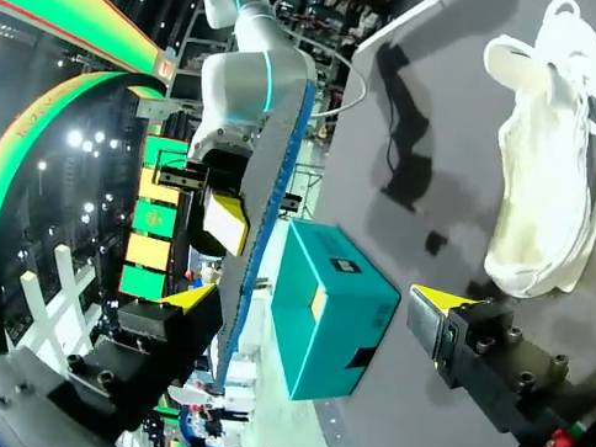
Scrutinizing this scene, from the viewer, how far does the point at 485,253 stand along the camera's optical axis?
263mm

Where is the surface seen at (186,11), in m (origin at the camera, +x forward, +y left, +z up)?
(4.137, 2.799, 4.735)

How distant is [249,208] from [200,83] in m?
2.377

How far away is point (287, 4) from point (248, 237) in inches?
107.07

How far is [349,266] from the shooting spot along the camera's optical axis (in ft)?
1.632

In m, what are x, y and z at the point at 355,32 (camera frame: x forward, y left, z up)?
(2.222, -0.573, 2.057)

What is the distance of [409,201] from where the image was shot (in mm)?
440

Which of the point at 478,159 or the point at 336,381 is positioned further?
the point at 336,381

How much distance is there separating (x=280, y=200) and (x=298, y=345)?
0.633 m

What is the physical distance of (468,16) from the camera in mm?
275

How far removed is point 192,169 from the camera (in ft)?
0.701

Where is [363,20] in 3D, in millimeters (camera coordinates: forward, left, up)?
(2298, -714, 2367)

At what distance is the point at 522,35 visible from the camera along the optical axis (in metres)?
0.179

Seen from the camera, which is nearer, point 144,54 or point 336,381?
point 336,381

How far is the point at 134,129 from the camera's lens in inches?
205.70

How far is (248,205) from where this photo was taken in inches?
5.76

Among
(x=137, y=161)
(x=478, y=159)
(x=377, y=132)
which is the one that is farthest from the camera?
(x=137, y=161)

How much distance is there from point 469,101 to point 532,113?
19.8 cm

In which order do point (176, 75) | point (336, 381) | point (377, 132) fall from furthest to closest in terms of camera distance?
point (176, 75) → point (377, 132) → point (336, 381)

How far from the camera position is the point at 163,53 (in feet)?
14.218

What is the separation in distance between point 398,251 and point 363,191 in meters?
0.218

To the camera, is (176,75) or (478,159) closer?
(478,159)

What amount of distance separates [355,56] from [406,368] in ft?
3.285
